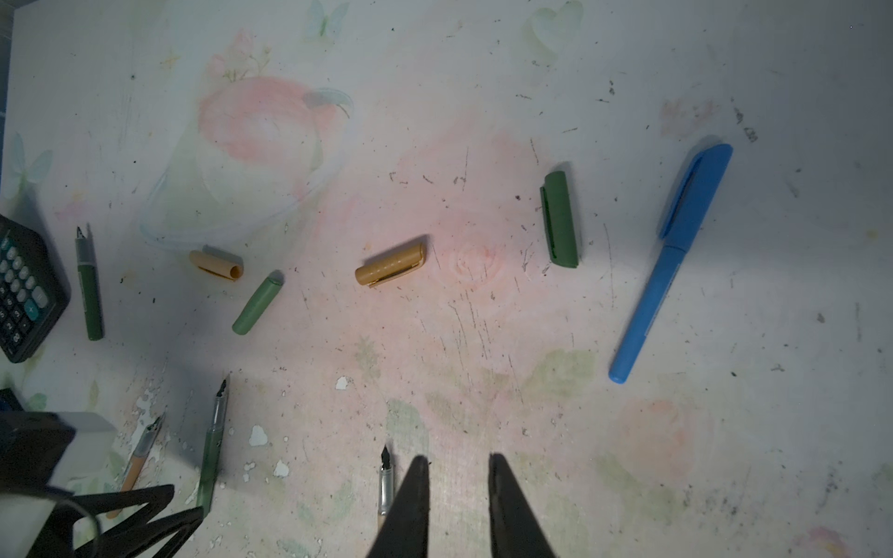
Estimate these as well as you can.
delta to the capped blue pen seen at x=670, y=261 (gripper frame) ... 127 millimetres right, then 21 millimetres up, then 106 millimetres forward
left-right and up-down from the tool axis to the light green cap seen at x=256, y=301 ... 168 millimetres left, then 41 millimetres down
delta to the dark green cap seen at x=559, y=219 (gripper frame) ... 69 millimetres right, then 37 millimetres up, then 134 millimetres forward
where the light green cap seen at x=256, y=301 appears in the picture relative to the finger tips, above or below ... above
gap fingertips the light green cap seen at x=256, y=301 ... 249 millimetres
